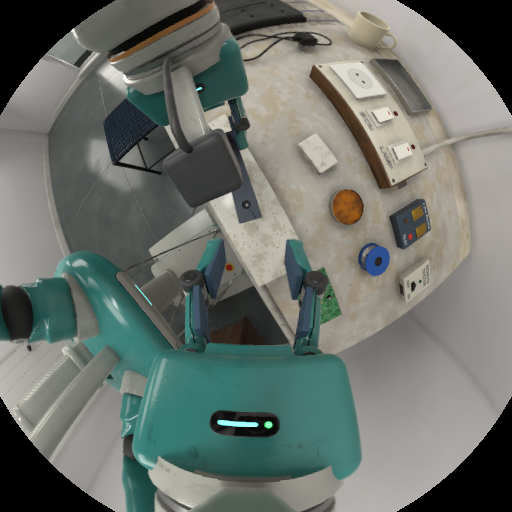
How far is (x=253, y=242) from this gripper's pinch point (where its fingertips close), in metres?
0.154

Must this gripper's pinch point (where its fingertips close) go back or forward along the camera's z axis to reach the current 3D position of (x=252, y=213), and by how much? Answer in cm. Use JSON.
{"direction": "forward", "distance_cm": 7.1}

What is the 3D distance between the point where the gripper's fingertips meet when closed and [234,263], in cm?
75.7

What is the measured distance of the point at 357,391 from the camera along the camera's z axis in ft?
2.025

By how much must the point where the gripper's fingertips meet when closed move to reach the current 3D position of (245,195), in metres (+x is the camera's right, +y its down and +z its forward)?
(-0.011, -0.075, 0.063)

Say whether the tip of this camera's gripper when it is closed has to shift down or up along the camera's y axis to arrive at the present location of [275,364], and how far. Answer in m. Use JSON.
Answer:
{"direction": "down", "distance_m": 0.031}

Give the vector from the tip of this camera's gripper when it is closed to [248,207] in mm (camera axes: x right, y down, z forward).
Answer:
(-8, -63, 73)

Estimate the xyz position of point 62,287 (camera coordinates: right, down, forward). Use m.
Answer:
(-0.376, 0.061, 0.187)

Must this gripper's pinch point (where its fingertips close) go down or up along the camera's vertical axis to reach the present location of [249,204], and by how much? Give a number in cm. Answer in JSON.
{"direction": "up", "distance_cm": 6.6}

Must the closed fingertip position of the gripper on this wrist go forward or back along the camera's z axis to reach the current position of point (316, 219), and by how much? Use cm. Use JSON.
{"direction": "forward", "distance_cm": 14.3}

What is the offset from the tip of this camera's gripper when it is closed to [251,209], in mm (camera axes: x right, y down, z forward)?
(-4, -58, 67)

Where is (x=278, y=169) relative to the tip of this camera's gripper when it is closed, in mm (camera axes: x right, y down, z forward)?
(38, -144, 125)

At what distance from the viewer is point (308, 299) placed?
88mm

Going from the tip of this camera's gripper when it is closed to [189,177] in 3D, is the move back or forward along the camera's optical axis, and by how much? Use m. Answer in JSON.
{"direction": "back", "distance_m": 0.081}

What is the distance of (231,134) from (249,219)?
0.370ft

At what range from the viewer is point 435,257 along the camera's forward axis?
0.902 feet

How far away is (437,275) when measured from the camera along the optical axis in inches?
11.28

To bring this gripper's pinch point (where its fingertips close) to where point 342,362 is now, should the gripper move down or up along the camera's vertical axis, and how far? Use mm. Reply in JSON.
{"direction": "down", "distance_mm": 33}

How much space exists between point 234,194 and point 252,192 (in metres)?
0.022

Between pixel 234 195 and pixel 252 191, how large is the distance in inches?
0.86
